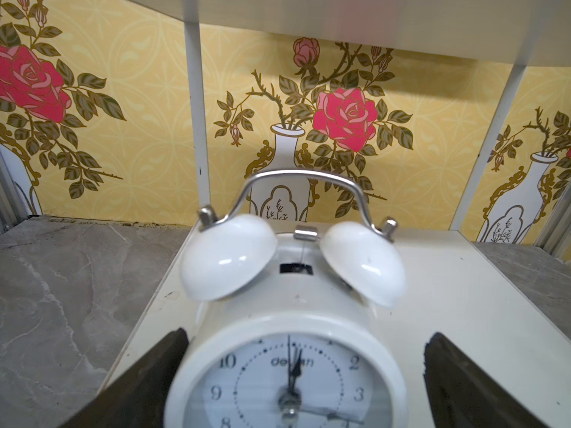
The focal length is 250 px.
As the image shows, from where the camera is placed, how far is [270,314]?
0.229 feet

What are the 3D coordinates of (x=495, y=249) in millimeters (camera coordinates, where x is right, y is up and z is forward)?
(487, -76, 560)

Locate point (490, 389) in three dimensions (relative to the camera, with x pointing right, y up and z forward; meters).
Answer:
(0.054, -0.044, 0.066)

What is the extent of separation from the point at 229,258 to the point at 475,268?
25.0 cm

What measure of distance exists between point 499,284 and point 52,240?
65.8 centimetres

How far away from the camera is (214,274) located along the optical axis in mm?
77

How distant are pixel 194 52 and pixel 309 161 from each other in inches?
13.14

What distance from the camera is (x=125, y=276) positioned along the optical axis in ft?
1.385

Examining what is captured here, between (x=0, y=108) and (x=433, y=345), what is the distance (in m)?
0.703

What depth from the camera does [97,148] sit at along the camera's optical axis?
0.501 m

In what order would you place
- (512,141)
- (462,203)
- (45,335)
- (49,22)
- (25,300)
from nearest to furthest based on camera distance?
(462,203)
(45,335)
(25,300)
(49,22)
(512,141)

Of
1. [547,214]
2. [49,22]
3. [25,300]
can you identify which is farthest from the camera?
[547,214]

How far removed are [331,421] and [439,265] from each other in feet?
0.654

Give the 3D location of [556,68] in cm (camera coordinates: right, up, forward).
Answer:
(52.5, 26.3, 44.5)

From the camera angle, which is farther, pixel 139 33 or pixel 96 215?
pixel 96 215

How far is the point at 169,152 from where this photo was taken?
505mm

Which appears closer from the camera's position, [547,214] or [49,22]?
[49,22]

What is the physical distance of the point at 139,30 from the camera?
1.351ft

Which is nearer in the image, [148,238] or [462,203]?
[462,203]

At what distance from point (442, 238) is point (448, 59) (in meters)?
0.350

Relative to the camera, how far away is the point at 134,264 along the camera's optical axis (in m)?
0.445

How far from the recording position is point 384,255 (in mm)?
82

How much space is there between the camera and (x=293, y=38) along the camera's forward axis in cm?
41.6
